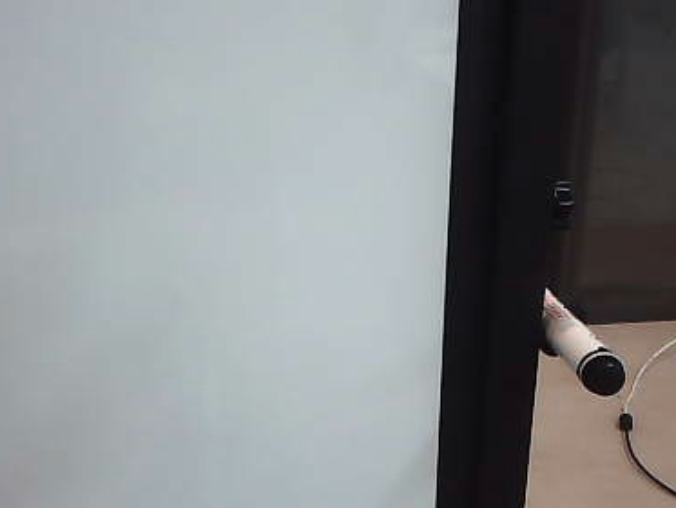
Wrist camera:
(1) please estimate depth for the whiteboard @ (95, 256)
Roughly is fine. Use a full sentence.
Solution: The depth of the whiteboard @ (95, 256) is 0.31 m.
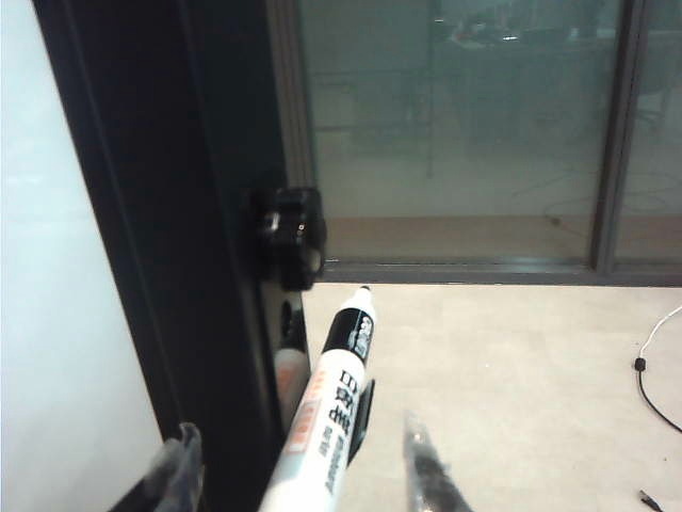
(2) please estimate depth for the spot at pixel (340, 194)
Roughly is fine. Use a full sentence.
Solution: The depth of the spot at pixel (340, 194) is 1.79 m.
